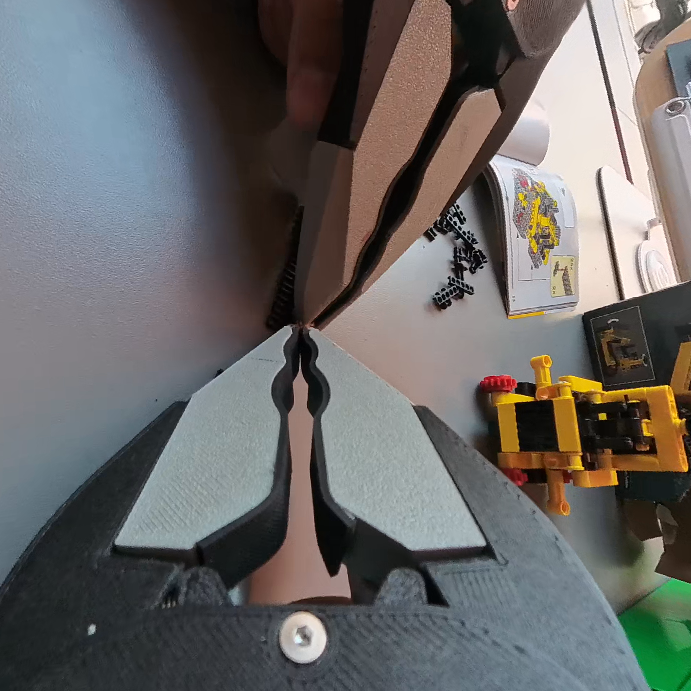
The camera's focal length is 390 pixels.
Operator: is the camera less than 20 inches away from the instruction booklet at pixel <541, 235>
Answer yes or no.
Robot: yes
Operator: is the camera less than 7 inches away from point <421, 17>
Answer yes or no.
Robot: yes
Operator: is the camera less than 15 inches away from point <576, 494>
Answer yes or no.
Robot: yes
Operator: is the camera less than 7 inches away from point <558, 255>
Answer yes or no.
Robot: no
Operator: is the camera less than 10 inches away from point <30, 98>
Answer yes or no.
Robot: yes
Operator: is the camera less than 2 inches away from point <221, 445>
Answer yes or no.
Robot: no
